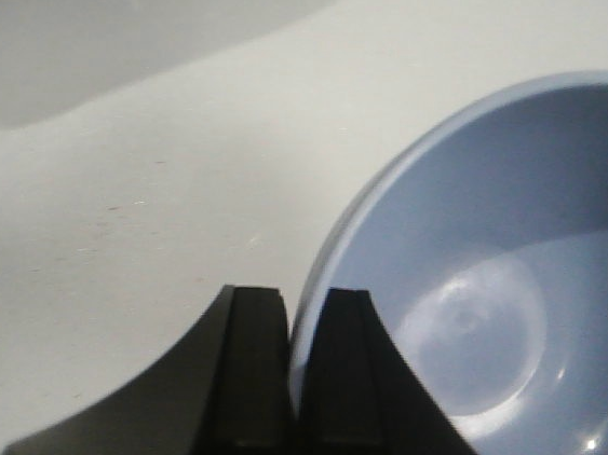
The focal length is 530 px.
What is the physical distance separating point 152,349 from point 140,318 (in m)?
0.017

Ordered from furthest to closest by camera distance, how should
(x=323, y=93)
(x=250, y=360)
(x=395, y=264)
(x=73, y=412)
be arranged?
(x=323, y=93)
(x=73, y=412)
(x=395, y=264)
(x=250, y=360)

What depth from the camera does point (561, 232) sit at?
0.157m

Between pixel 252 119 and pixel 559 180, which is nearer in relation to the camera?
pixel 559 180

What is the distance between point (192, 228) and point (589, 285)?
183mm

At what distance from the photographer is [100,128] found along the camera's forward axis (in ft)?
0.883

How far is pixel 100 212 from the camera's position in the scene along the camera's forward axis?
0.266 metres

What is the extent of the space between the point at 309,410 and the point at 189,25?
0.828 ft

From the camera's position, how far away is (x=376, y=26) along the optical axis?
11.91 inches

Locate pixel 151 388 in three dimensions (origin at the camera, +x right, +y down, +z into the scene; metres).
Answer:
(-0.022, 0.024, 0.079)

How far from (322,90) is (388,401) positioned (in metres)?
0.236

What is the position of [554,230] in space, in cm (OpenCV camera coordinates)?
(7.3, 0.1, 15.6)

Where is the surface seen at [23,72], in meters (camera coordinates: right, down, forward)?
(-0.142, -0.079, 0.266)

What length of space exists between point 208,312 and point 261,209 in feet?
0.590

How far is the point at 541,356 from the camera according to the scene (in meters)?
0.162

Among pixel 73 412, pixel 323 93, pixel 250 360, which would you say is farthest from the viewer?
pixel 323 93

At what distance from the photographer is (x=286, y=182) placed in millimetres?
286

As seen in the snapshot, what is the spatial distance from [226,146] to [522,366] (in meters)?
0.181

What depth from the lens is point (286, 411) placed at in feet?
0.262

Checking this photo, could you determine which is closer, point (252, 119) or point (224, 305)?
point (224, 305)

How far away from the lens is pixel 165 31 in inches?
11.04

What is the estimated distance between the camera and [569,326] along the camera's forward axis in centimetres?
16.1

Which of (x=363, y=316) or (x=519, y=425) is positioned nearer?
(x=363, y=316)
